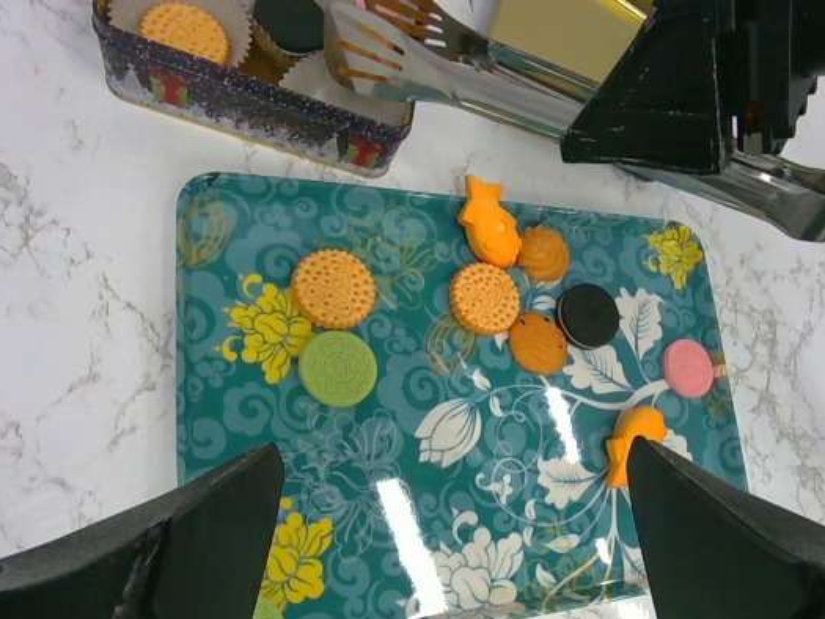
is the black cookie near (586, 310) left of the jaws
Yes or no?
Answer:
no
How far should I advance the hand so its fingertips are level with the black cookie near (586, 310) in inches? Just the number.
Answer:
8.8
How far forward of the tool tip is the tray near (447, 503), along the tool axis in inches? Just the number.
Answer:
3.8
